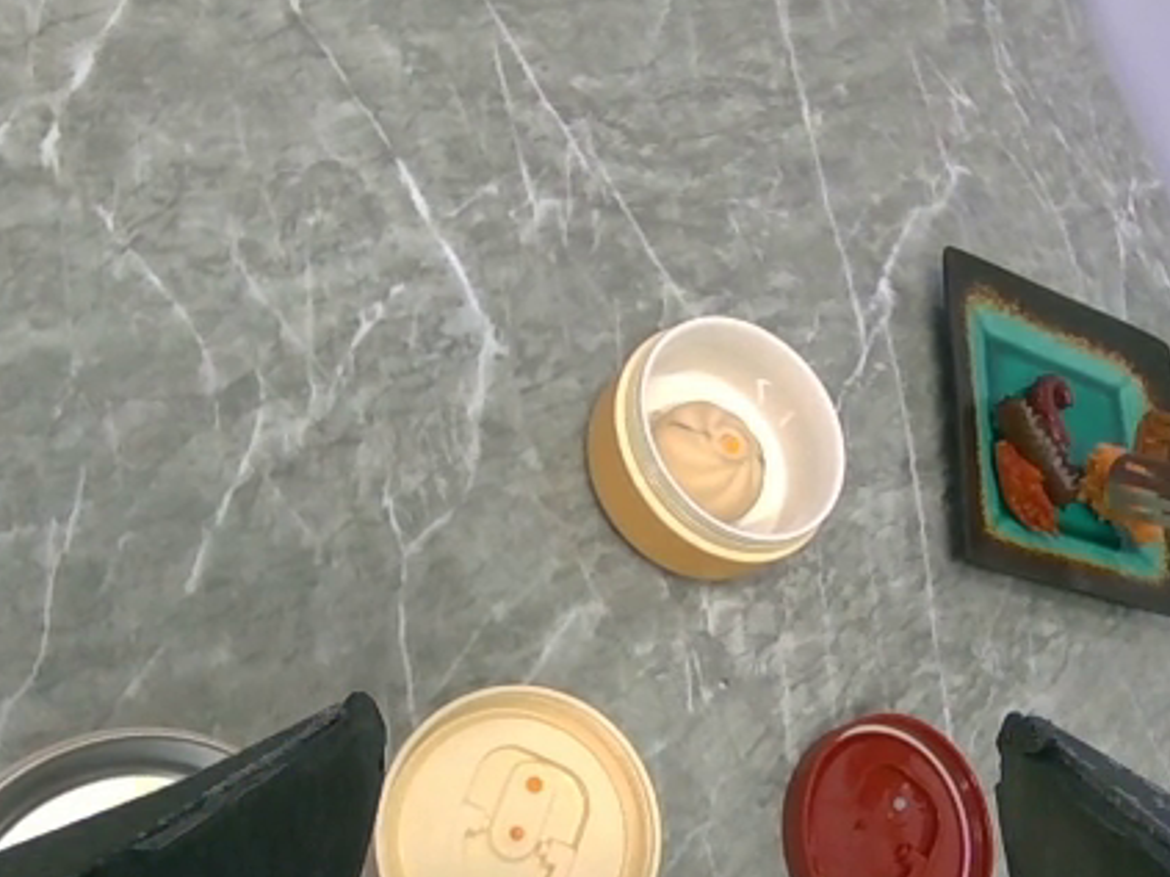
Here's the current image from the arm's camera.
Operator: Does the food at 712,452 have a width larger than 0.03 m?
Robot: Yes.
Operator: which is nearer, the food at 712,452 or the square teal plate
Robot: The food.
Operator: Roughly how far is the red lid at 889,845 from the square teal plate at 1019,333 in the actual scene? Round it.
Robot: 0.34 m.
